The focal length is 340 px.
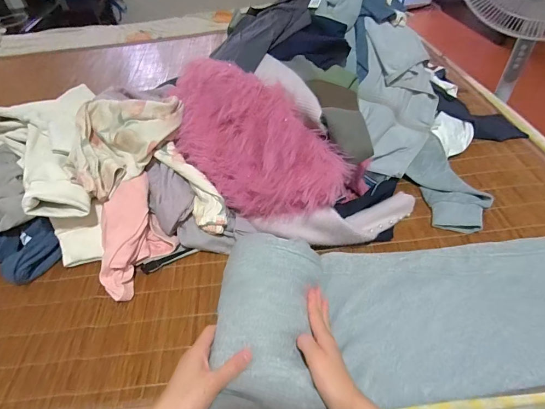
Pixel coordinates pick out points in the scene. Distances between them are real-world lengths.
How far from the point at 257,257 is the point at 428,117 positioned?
1.665 feet

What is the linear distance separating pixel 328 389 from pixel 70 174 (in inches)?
21.49

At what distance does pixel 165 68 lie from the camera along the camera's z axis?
4.233ft

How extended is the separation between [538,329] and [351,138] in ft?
1.237

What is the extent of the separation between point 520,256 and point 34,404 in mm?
755

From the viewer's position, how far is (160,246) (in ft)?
2.108

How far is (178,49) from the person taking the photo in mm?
1375

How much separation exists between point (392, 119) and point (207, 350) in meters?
0.562

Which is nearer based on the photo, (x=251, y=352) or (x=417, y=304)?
(x=251, y=352)

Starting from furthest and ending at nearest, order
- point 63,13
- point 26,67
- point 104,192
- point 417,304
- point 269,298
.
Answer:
point 63,13 > point 26,67 > point 104,192 > point 417,304 > point 269,298

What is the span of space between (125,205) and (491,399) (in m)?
0.620

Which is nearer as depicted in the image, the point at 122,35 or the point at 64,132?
the point at 64,132

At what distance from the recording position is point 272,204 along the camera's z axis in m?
0.575

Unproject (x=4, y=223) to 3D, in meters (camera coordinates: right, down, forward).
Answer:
(-0.489, 0.035, 0.607)

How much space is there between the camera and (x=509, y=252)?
1.879ft

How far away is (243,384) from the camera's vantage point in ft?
1.286

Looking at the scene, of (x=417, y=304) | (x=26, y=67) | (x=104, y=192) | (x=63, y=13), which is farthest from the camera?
(x=63, y=13)

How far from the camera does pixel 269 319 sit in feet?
1.457

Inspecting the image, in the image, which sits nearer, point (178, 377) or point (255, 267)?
point (178, 377)

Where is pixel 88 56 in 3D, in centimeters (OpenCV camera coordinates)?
(-76.4, -61.2, 136.8)

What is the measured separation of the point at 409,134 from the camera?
0.732 metres

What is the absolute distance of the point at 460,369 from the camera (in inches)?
18.02

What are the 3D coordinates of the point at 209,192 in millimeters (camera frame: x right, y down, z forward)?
(-112, -21, 601)
